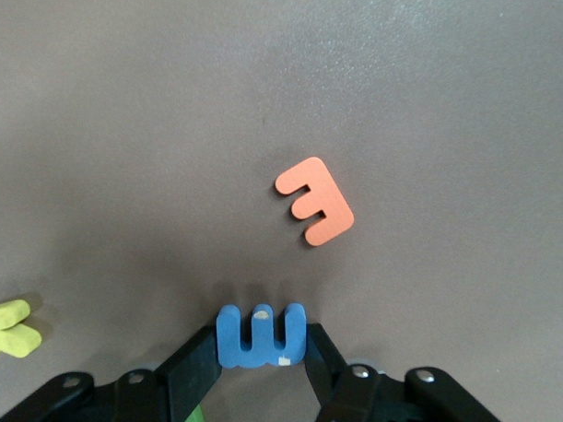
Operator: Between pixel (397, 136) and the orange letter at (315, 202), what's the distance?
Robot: 4.3 centimeters.
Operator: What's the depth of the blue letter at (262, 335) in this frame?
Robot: 13.9 centimeters.
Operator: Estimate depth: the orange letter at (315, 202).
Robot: 13.7 centimeters.
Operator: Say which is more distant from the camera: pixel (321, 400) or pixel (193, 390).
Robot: Pixel (193, 390).
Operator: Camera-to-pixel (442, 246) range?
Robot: 14.8 centimeters.
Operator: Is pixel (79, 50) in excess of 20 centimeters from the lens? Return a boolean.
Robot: False
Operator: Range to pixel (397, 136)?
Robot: 14.2 centimeters.
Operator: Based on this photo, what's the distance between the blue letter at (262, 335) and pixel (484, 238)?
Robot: 10.0 centimeters.
